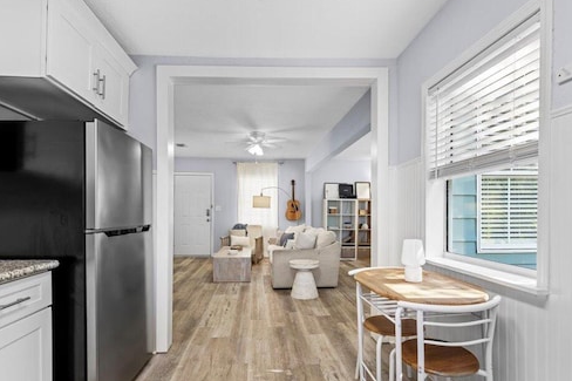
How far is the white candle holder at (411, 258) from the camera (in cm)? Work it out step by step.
Edge pixels: (413, 238), (413, 282)
Real size ≈ 24.3 cm
Size in pixels = 282 - 238 = 44 px
Focal length ≈ 360 px
Depth = focal length · real size / size in pixels = 360 · 24.3 / 44 = 198.8 cm
